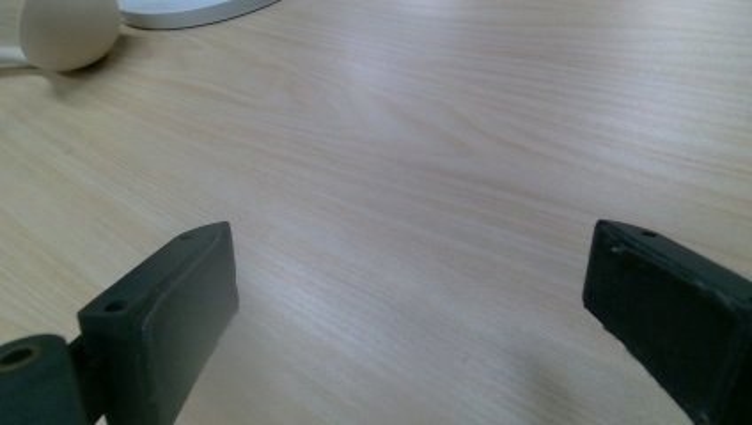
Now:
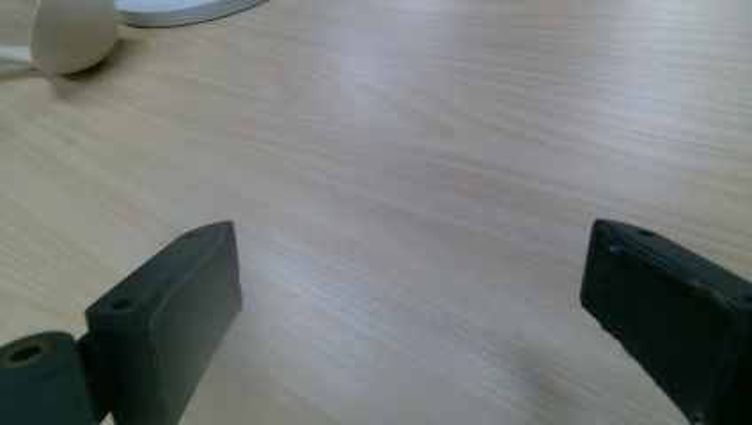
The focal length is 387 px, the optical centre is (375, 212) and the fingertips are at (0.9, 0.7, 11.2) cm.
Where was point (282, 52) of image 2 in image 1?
[292, 58]
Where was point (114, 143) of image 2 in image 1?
[114, 153]
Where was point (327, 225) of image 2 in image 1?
[336, 251]
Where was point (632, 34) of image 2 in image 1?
[645, 44]
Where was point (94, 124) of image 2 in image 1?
[94, 132]
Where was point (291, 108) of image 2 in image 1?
[300, 120]
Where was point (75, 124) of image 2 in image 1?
[74, 132]
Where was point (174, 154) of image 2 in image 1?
[176, 168]
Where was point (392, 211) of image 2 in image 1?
[406, 237]
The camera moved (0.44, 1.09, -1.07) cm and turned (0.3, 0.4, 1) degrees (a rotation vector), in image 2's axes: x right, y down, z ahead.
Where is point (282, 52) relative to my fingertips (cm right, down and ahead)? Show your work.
In image 1: (292, 58)
Lens distortion: small
Corrected for the turn = (292, 58) rotated by (-0.3, -0.4, -1) degrees = (287, 62)
Shift in y = 62 - 52 = 10 px
Pixels from centre = 62 - 212 = -150 px
Depth = (focal length * move down - pixels from centre * move ahead) / shift = (387 * 1.09 - (-150) * (-1.07)) / 10 = (421.83 - 160.5) / 10 = 261.33 / 10 = 26.1 cm
Right of the camera = (x - centre x) * depth / focal length = (282 - 375) * 26.1 / 387 = -6.3 cm
Down from the camera = (y - centre y) * depth / focal length = (52 - 212) * 26.1 / 387 = -10.8 cm
Offset = (right, down, depth) - fingertips = (-6.3, -10.8, 26.1) - (0.9, 0.7, 11.2) = (-7.2, -11.5, 14.9) cm
Between the fingers? no
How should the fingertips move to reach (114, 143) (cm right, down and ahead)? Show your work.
In image 1: (114, 153)
Lens distortion: small
Corrected for the turn = (114, 153) rotated by (-0.3, -0.4, -1) degrees = (109, 159)
Shift in y = 159 - 143 = 16 px
Pixels from centre = 159 - 212 = -53 px
Depth = (focal length * move down - pixels from centre * move ahead) / shift = (387 * 1.09 - (-53) * (-1.07)) / 16 = (421.83 - 56.71) / 16 = 365.12 / 16 = 22.8 cm
Right of the camera = (x - centre x) * depth / focal length = (114 - 375) * 22.8 / 387 = -15.4 cm
Down from the camera = (y - centre y) * depth / focal length = (143 - 212) * 22.8 / 387 = -4.1 cm
Offset = (right, down, depth) - fingertips = (-15.4, -4.1, 22.8) - (0.9, 0.7, 11.2) = (-16.3, -4.8, 11.6) cm
Between the fingers? no
